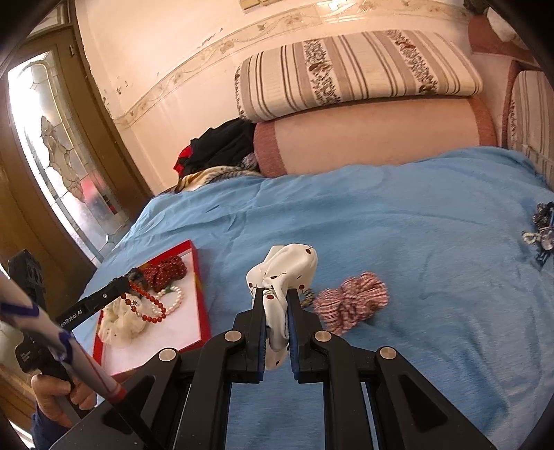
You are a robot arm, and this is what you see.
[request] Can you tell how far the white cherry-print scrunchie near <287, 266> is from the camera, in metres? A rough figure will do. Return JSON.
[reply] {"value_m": 0.13}
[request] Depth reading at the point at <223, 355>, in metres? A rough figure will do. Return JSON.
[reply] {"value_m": 0.06}
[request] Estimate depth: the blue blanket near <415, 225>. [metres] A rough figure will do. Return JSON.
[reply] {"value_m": 0.28}
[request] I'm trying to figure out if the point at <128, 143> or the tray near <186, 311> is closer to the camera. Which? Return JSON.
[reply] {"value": "tray near <186, 311>"}
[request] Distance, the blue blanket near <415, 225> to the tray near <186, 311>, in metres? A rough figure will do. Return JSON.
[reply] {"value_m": 0.39}
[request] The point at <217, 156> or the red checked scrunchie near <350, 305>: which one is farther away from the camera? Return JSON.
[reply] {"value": "point at <217, 156>"}
